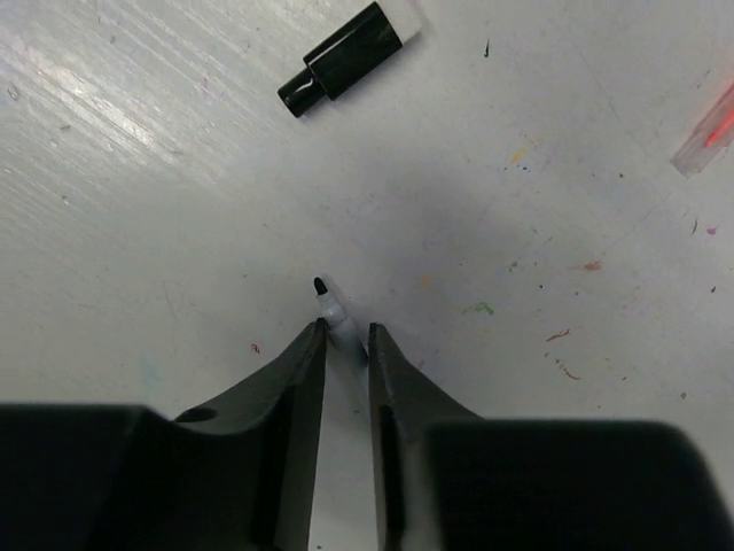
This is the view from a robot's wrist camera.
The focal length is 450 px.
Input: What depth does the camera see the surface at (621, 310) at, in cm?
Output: 15.8 centimeters
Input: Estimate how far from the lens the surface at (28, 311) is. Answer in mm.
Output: 143 millimeters
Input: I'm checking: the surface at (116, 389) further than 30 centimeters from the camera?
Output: no
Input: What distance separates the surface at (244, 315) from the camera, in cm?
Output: 14.9 centimeters
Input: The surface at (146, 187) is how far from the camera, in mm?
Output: 132 millimeters
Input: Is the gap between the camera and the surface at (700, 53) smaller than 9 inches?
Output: yes
